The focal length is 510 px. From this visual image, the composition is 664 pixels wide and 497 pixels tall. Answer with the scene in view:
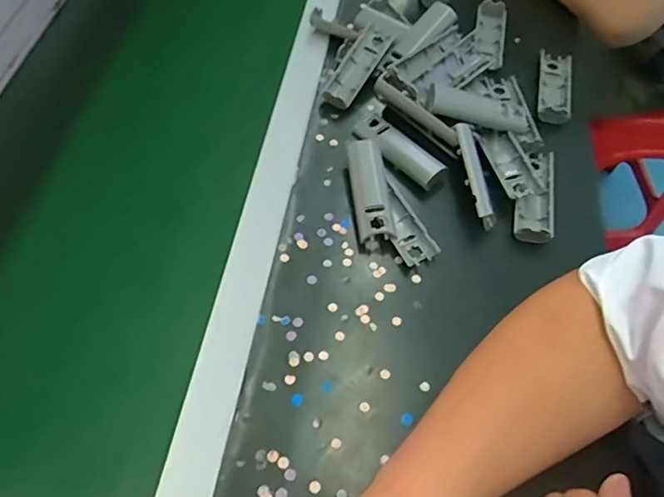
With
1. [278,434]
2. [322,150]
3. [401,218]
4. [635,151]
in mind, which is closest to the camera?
[278,434]

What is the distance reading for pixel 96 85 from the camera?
659mm

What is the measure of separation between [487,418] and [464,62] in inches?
14.63

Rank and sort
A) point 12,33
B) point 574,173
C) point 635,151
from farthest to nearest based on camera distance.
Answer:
point 635,151
point 574,173
point 12,33

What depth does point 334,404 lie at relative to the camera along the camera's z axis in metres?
0.392

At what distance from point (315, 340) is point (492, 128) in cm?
28.9

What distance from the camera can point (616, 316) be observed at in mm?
329

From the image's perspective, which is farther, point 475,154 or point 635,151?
point 635,151

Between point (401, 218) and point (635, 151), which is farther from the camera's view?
point (635, 151)

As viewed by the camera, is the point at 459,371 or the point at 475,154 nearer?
the point at 459,371

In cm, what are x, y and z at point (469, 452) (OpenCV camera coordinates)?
(9.0, 13.3, 33.4)

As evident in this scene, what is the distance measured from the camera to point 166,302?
1.387 ft

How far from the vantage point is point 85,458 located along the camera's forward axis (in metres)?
0.386

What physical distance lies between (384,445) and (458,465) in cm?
6.6

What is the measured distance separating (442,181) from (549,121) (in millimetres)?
152

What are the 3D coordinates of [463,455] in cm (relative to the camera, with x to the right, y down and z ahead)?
(8.5, 13.5, 33.4)

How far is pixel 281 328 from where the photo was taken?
1.382 ft

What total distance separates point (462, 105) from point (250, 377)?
1.128ft

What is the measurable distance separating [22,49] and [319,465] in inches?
22.63

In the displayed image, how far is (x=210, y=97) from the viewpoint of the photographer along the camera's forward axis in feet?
2.031

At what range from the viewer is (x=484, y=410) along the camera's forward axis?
1.128 feet

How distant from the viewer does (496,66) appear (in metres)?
0.581

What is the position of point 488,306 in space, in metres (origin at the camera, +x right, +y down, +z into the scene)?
(0.140, 0.052, 0.458)
